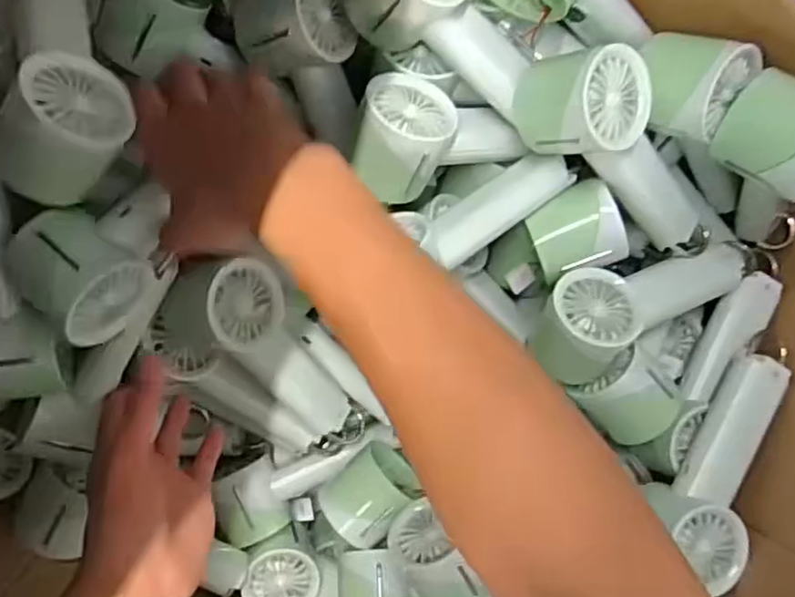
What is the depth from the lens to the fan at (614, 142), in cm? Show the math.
Edges: (596, 46), (666, 249)
Real span across the view ≈ 15.0 cm
Span in the image = √((666 - 596)² + (249 - 46)²) = 215 px
Focal length ≈ 700 px
Distance = focal length × real span / span in the image = 700 × 15.0 / 215 = 48.8 cm
